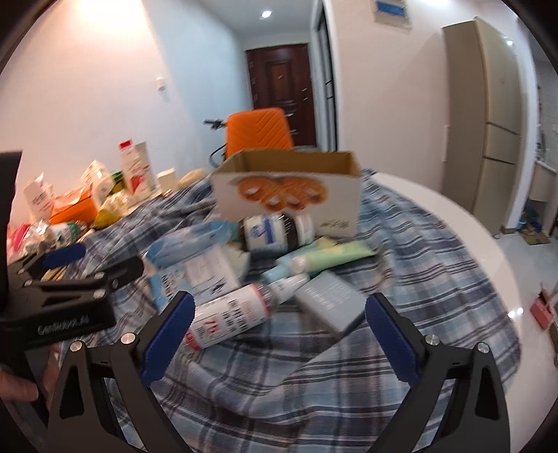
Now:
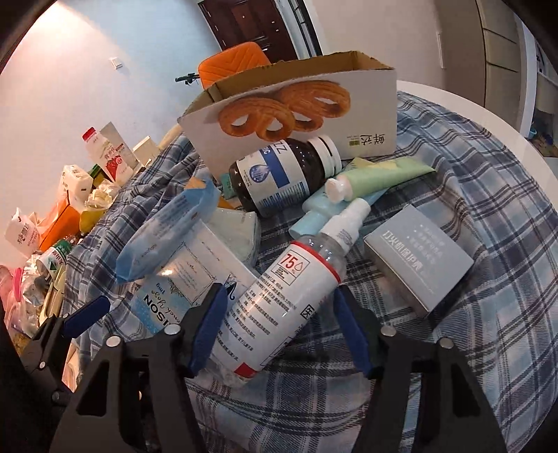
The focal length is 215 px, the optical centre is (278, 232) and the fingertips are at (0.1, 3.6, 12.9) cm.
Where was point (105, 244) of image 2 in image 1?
[122, 242]
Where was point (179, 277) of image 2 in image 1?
[192, 271]
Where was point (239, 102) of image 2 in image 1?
[254, 178]
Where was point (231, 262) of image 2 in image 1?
[228, 272]
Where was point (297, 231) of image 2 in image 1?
[266, 276]
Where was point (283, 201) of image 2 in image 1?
[267, 253]
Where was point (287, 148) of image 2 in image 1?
[277, 220]
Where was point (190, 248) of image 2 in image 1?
[205, 258]
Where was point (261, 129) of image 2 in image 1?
[265, 200]
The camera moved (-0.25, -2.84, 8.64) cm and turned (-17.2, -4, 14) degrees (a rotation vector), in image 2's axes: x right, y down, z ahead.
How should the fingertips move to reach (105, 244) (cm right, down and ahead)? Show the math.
Same point in image 1: (122, 242)
Lens distortion: too large to triangulate
Depth by eye ≈ 22.2 cm
Right of the camera ≈ -23.5 cm
Down from the camera ≈ 1.6 cm
From the fingertips = (right, down, depth) - fingertips = (-23.5, 1.6, 22.2) - (0.1, 3.6, 12.9) = (-23.6, -2.0, 9.3) cm
Between the fingers? no
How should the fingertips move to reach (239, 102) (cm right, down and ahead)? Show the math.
Same point in image 1: (254, 178)
Lens distortion: too large to triangulate
Depth by eye ≈ 16.1 cm
Right of the camera ≈ -3.4 cm
Down from the camera ≈ -11.4 cm
From the fingertips = (right, down, depth) - fingertips = (-3.4, -11.4, 16.1) - (0.1, 3.6, 12.9) = (-3.5, -15.0, 3.2) cm
Between the fingers? no
